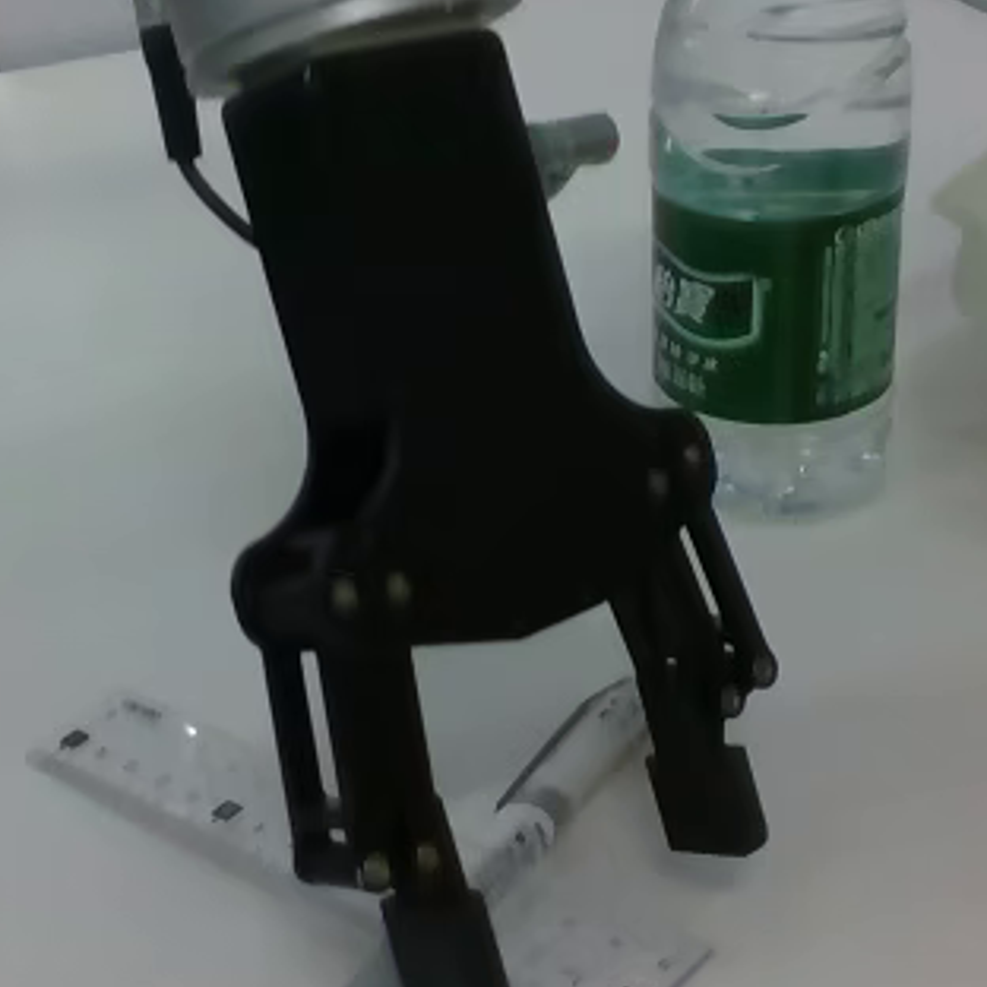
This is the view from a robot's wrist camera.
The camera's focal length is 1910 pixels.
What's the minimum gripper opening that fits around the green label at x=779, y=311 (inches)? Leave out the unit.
2.2
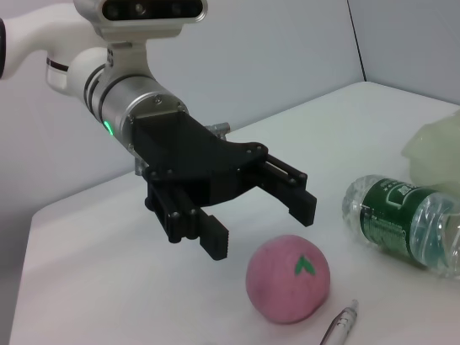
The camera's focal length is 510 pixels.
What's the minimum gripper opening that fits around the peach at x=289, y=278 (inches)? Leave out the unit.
2.7
